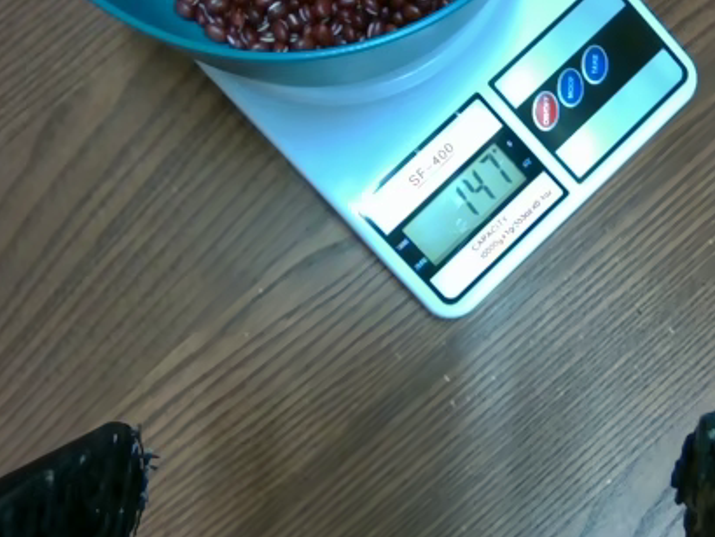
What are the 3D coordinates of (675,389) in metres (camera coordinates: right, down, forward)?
(0.135, 0.051, 0.227)

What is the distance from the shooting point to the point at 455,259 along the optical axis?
224 millimetres

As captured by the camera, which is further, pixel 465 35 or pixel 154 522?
pixel 154 522

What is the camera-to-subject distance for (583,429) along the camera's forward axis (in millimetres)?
230

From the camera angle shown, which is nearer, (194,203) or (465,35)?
(465,35)

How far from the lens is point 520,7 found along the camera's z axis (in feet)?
0.728

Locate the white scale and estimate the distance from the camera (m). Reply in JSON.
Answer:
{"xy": [381, 133], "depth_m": 0.226}

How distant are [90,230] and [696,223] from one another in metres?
0.263

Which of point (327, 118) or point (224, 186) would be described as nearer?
point (327, 118)

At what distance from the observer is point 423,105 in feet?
0.735

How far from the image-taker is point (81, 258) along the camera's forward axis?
25.7 cm

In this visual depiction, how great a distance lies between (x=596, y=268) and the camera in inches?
9.22

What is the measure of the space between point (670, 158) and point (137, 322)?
0.241 m

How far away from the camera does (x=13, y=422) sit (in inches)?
10.04

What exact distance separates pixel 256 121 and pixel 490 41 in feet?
0.327

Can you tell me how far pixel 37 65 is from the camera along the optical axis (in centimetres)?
26.6

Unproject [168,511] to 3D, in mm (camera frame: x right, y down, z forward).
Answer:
(-77, 100, 245)

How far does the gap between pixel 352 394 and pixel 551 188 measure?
0.119 metres
